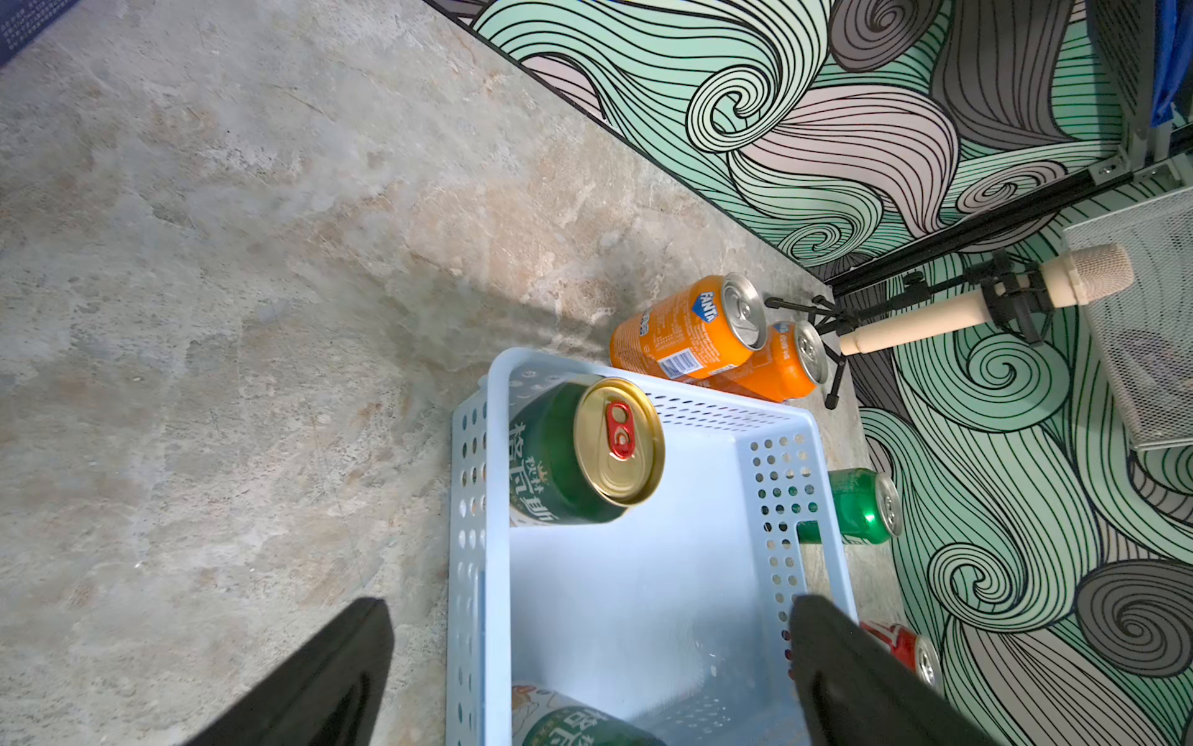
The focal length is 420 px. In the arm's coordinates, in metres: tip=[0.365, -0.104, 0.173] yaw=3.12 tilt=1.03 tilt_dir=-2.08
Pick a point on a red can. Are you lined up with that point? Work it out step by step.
Red can: at (909, 646)
Where the gripper would land if lowered vertically: (391, 587)
Gap right in the picture: about 0.394 m
Gap up in the picture: about -0.052 m
Picture right, in the arm's axes = (cos(yaw), sin(yaw)) = (cos(3.12), sin(3.12)) = (-1.000, 0.022)
Picture up, in the arm's axes = (-sin(yaw), cos(yaw)) = (-0.022, -1.000)
Move = gap right * picture right + gap up * picture up = 0.394 * (-1.000, 0.022) + (-0.052) * (-0.022, -1.000) = (-0.393, 0.061) m
Target = tip + move = (0.365, -0.104) + (-0.393, 0.061) = (-0.028, -0.043) m
Distance to move = sqrt((-0.393)^2 + 0.061^2) = 0.398 m
Lined up (within 0.02 m)? 0.398 >= 0.02, so no
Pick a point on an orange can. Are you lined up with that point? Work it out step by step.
Orange can: at (702, 330)
Where the gripper would land if lowered vertically: (391, 587)
Gap right in the picture: about 0.151 m
Gap up in the picture: about 0.147 m
Picture right, in the arm's axes = (cos(yaw), sin(yaw)) = (cos(3.12), sin(3.12)) = (-1.000, 0.022)
Picture up, in the arm's axes = (-sin(yaw), cos(yaw)) = (-0.022, -1.000)
Move = gap right * picture right + gap up * picture up = 0.151 * (-1.000, 0.022) + 0.147 * (-0.022, -1.000) = (-0.154, -0.144) m
Target = tip + move = (0.365, -0.104) + (-0.154, -0.144) = (0.211, -0.248) m
Distance to move = sqrt((-0.154)^2 + (-0.144)^2) = 0.211 m
Lined up (within 0.02 m)? 0.211 >= 0.02, so no
